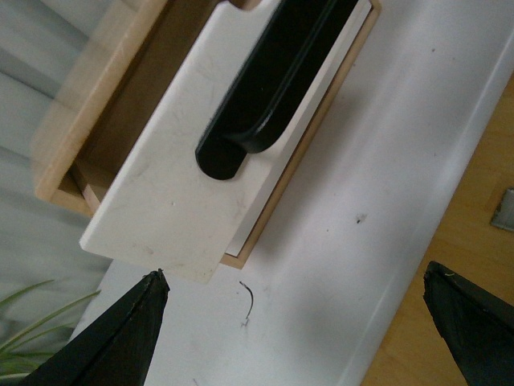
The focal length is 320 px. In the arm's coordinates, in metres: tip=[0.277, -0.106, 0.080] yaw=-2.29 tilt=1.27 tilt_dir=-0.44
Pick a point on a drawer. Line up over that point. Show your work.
Drawer: at (124, 168)
Where the gripper would land: (442, 351)
Gap right in the image ≈ -0.070 m
Gap up in the image ≈ 0.059 m
Image right, in the arm's axes = (cos(yaw), sin(yaw)) = (cos(-2.29), sin(-2.29)) = (-0.659, -0.752)
Image up, in the arm's axes = (-sin(yaw), cos(yaw)) = (0.752, -0.659)
Move = gap right · image right + gap up · image up = -0.070 · (-0.659, -0.752) + 0.059 · (0.752, -0.659) = (0.090, 0.014) m
Goal = tip + move = (0.277, -0.106) + (0.090, 0.014) = (0.367, -0.092) m
Distance to move = √(0.090² + 0.014²) = 0.091 m
Lined up before moving (within 0.02 m)? 0.091 ≥ 0.02, so no
